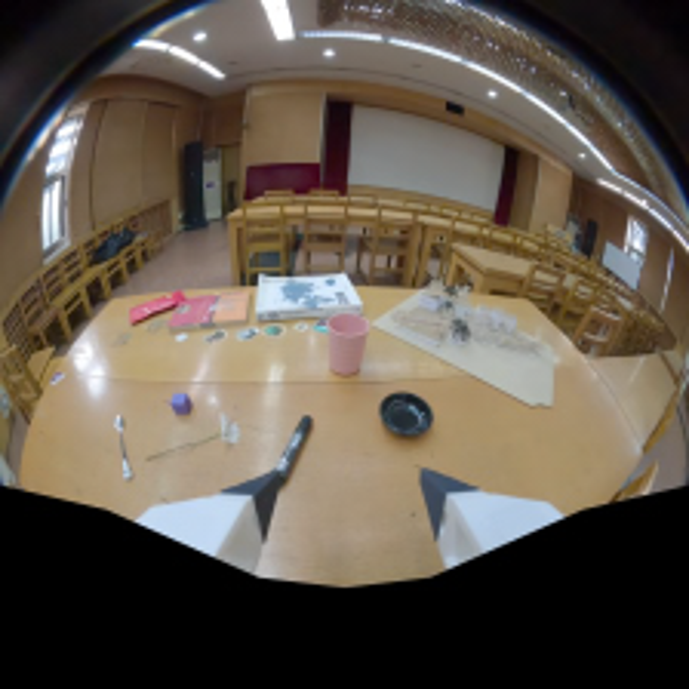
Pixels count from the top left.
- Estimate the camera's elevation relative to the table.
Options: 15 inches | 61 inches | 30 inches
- 15 inches
